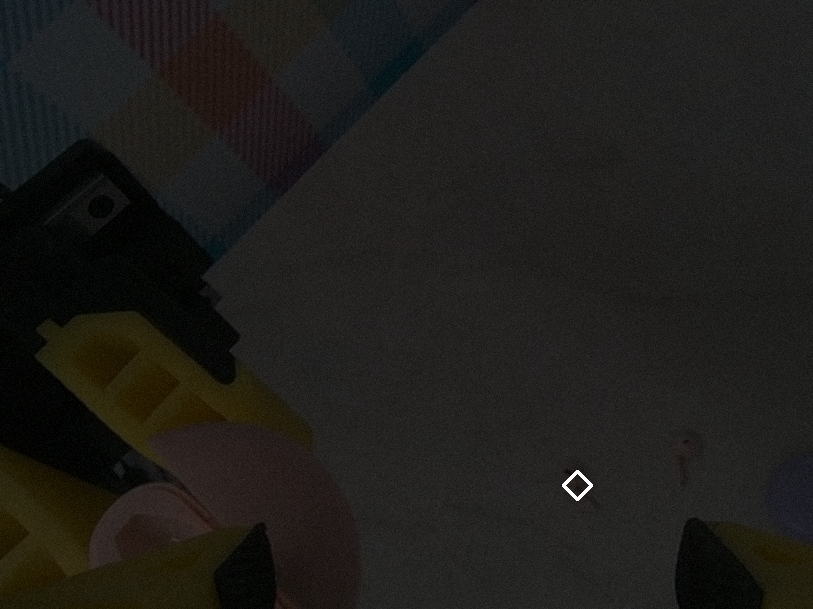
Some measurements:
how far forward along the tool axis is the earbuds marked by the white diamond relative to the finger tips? Around 25.5 centimeters to go.
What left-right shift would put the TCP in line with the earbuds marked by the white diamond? Maybe 6.9 centimeters to the right.
